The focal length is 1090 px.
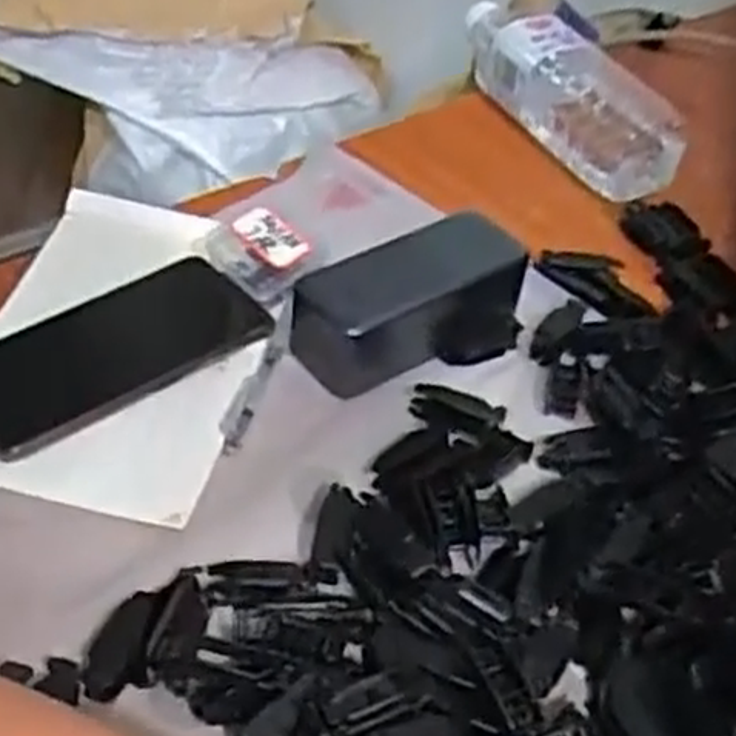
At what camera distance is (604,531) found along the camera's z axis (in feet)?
1.657

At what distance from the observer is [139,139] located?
1198 mm

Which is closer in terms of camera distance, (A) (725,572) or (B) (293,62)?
(A) (725,572)

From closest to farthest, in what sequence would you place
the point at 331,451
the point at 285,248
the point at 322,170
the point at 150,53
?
the point at 331,451
the point at 285,248
the point at 322,170
the point at 150,53

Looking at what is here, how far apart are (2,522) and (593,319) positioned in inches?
13.14

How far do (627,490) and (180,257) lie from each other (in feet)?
0.926

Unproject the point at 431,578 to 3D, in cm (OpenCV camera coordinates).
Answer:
(2.7, 9.0, 46.1)

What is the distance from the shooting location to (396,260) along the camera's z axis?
0.593 meters

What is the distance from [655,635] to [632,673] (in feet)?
0.080

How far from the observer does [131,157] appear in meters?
1.235

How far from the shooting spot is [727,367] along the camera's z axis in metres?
0.557

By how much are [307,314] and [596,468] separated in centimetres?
16.3

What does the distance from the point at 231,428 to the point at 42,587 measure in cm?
12.5

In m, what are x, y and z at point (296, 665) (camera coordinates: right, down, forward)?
(-0.029, 0.120, 0.429)

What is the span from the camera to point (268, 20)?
1161mm

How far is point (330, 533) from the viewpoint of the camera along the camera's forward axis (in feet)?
1.630

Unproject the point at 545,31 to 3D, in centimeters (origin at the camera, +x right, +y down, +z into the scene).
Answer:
(11.4, -21.7, 73.6)

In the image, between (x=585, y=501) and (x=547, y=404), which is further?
(x=547, y=404)

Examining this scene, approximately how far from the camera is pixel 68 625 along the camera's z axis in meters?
0.457

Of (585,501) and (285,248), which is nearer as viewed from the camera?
(585,501)

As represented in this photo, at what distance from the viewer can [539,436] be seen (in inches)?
22.25

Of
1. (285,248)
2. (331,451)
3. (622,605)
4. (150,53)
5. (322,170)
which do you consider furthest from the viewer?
(150,53)

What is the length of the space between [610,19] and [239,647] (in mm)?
773
